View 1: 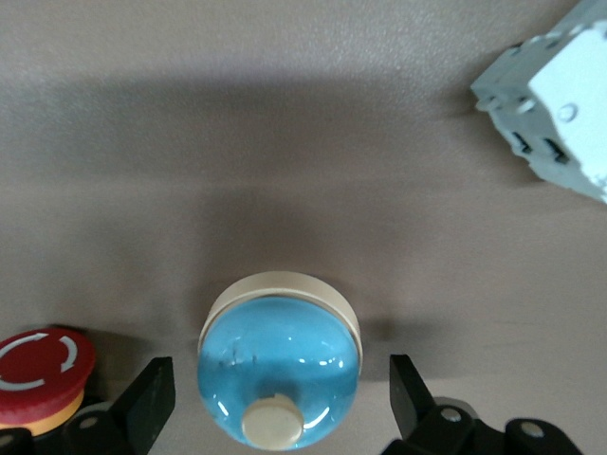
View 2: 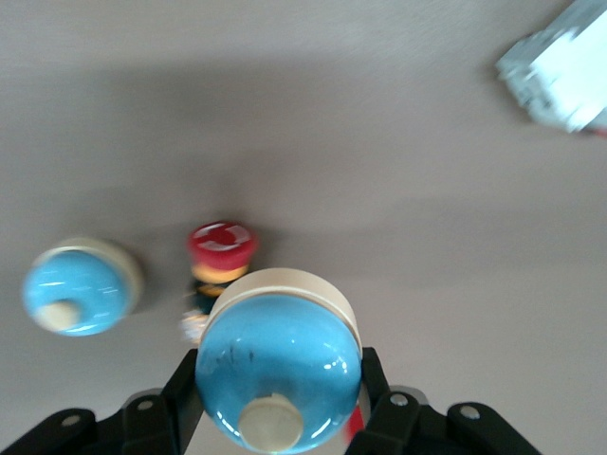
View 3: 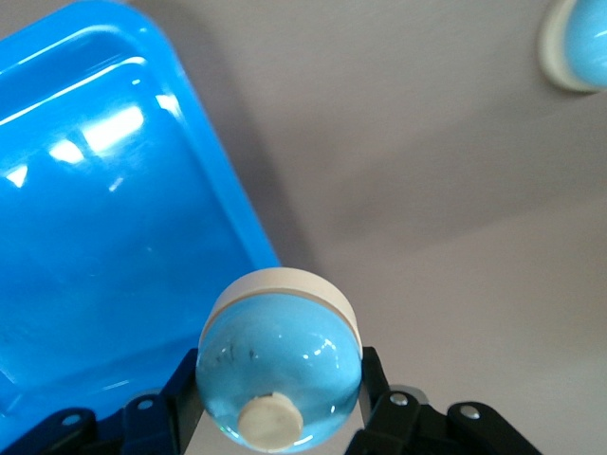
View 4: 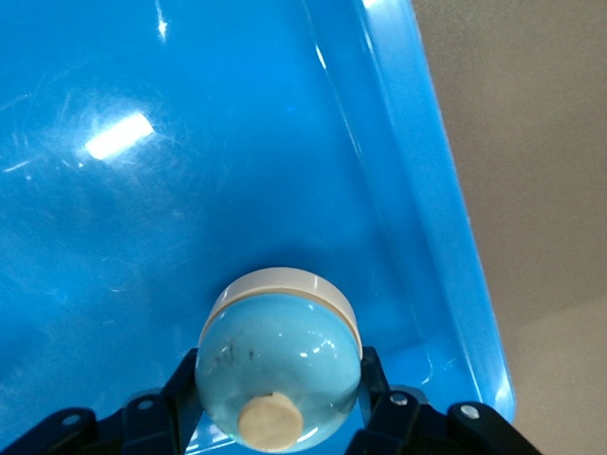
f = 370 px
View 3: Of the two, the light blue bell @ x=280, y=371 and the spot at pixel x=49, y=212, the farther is the spot at pixel x=49, y=212.
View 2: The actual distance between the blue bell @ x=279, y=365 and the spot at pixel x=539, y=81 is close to 166 millimeters.
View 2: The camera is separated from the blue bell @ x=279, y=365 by 114 millimeters.
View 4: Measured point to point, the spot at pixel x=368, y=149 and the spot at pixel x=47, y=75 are 117 millimeters apart.
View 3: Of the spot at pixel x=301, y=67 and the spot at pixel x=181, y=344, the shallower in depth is the spot at pixel x=301, y=67.
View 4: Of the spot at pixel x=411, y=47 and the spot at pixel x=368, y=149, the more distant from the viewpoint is the spot at pixel x=368, y=149.
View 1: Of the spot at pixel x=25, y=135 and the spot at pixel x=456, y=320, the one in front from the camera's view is the spot at pixel x=25, y=135.
